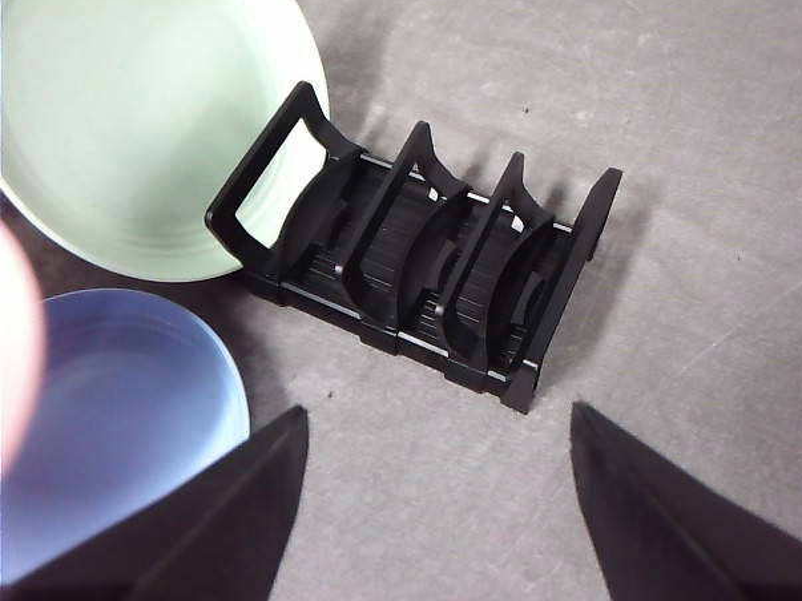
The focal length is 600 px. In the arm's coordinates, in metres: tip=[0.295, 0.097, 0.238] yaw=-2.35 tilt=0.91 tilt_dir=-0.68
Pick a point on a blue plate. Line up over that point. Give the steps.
Blue plate: at (142, 404)
Going straight down, the gripper lands at: (483, 553)
Error right in the picture ≈ -0.195 m
Error up in the picture ≈ 0.078 m
Picture right, in the arm's axes = (cos(yaw), sin(yaw)) = (cos(-2.35), sin(-2.35)) = (-0.703, -0.711)
Picture up, in the arm's axes = (-sin(yaw), cos(yaw)) = (0.711, -0.703)
Move = error right × picture right + error up × picture up = -0.195 × (-0.703, -0.711) + 0.078 × (0.711, -0.703) = (0.193, 0.084) m
New position = tip + move = (0.295, 0.097) + (0.193, 0.084) = (0.488, 0.181) m
Distance to move = √(0.193² + 0.084²) = 0.210 m
Lined up before the move (within 0.02 m)? 0.210 ≥ 0.02, so no
